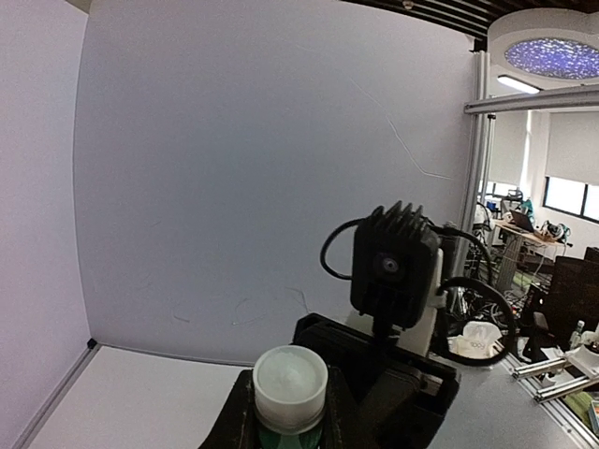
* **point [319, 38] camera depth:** 26 inches.
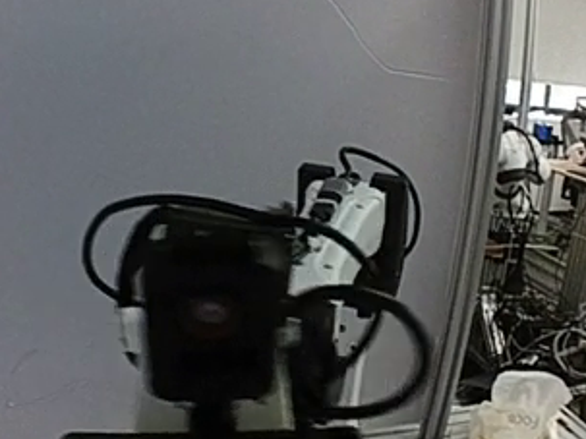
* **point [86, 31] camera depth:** 27 inches.
